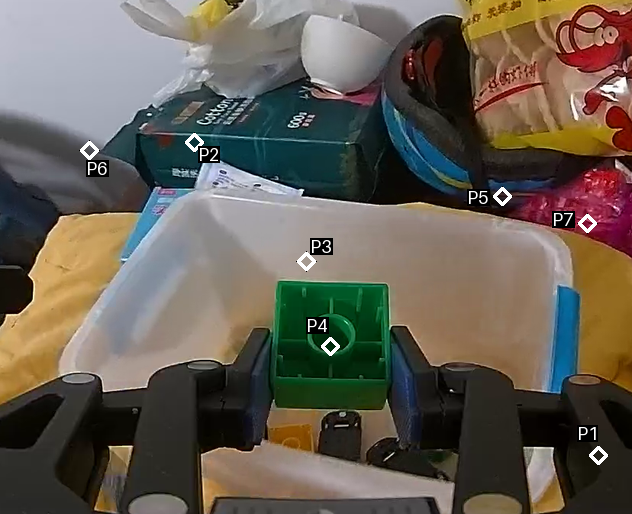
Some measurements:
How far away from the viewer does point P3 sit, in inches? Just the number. 16.3
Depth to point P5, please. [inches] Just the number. 20.1
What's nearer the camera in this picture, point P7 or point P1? point P1
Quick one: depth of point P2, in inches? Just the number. 23.3
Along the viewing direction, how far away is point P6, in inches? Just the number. 38.1
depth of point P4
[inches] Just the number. 5.2
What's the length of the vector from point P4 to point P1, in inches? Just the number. 3.0
